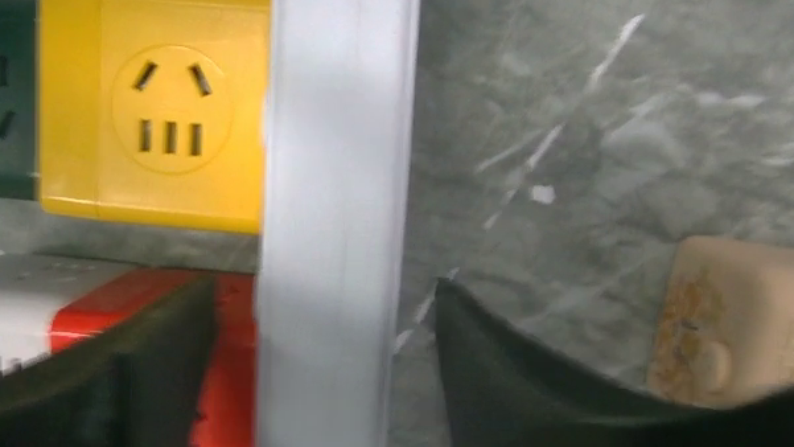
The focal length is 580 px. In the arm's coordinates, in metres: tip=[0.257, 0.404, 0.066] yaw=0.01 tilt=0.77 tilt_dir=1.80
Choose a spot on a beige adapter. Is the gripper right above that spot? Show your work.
Beige adapter: at (784, 312)
Where the gripper would land: (321, 288)
Error right in the image: about 0.107 m
Error up in the image: about 0.000 m
Image right, in the arm's axes = (cos(yaw), sin(yaw)) = (cos(0.01), sin(0.01)) = (1.000, 0.010)
Image up, in the arm's axes = (-sin(yaw), cos(yaw)) = (-0.010, 1.000)
Move = error right * image right + error up * image up = 0.107 * (1.000, 0.010) + 0.000 * (-0.010, 1.000) = (0.107, 0.001) m
New position = tip + move = (0.257, 0.404) + (0.107, 0.001) = (0.364, 0.405) m
Distance to move = sqrt(0.107^2 + 0.001^2) = 0.107 m
Lined up (within 0.02 m)? 0.107 >= 0.02, so no
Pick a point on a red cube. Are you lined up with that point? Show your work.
Red cube: at (229, 431)
Where the gripper would land: (321, 288)
Error right in the image: about -0.022 m
Error up in the image: about -0.037 m
Image right, in the arm's axes = (cos(yaw), sin(yaw)) = (cos(0.01), sin(0.01)) = (1.000, 0.010)
Image up, in the arm's axes = (-sin(yaw), cos(yaw)) = (-0.010, 1.000)
Move = error right * image right + error up * image up = -0.022 * (1.000, 0.010) + (-0.037) * (-0.010, 1.000) = (-0.022, -0.037) m
New position = tip + move = (0.257, 0.404) + (-0.022, -0.037) = (0.235, 0.367) m
Distance to move = sqrt((-0.022)^2 + (-0.037)^2) = 0.043 m
Lined up (within 0.02 m)? 0.043 >= 0.02, so no
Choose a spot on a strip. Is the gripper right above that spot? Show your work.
Strip: at (334, 167)
Where the gripper would land: (321, 288)
Error right in the image: about 0.009 m
Error up in the image: about 0.033 m
Image right, in the arm's axes = (cos(yaw), sin(yaw)) = (cos(0.01), sin(0.01)) = (1.000, 0.010)
Image up, in the arm's axes = (-sin(yaw), cos(yaw)) = (-0.010, 1.000)
Move = error right * image right + error up * image up = 0.009 * (1.000, 0.010) + 0.033 * (-0.010, 1.000) = (0.009, 0.033) m
New position = tip + move = (0.257, 0.404) + (0.009, 0.033) = (0.266, 0.437) m
Distance to move = sqrt(0.009^2 + 0.033^2) = 0.034 m
Lined up (within 0.02 m)? 0.034 >= 0.02, so no
